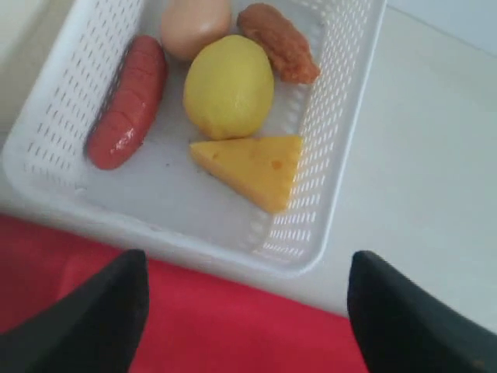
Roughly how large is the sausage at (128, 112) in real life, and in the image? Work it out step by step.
Physical size ≈ 9.0 cm
Edge pixels: (103, 169), (159, 44)
Size in pixels = √((159 − 103)² + (169 − 44)²) = 137 px
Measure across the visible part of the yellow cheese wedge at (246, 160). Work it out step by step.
Physical size ≈ 4.0 cm
Edge pixels: (245, 138), (249, 198)
Size in pixels = √((249 − 245)² + (198 − 138)²) = 60 px
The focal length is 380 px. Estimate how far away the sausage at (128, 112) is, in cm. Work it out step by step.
Distance = focal length × physical size / size in pixels = 380 × 9.0 / 137 = 25.0 cm
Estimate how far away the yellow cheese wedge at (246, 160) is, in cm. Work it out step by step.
Distance = focal length × physical size / size in pixels = 380 × 4.0 / 60 = 25.3 cm
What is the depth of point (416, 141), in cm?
29.4
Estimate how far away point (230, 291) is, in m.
0.237
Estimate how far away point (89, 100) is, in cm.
22.4
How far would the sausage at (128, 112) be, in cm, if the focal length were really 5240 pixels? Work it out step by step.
Distance = focal length × physical size / size in pixels = 5240 × 9.0 / 137 = 344.2 cm
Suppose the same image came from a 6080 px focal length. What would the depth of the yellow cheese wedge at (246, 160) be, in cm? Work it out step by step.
Distance = focal length × physical size / size in pixels = 6080 × 4.0 / 60 = 405.3 cm
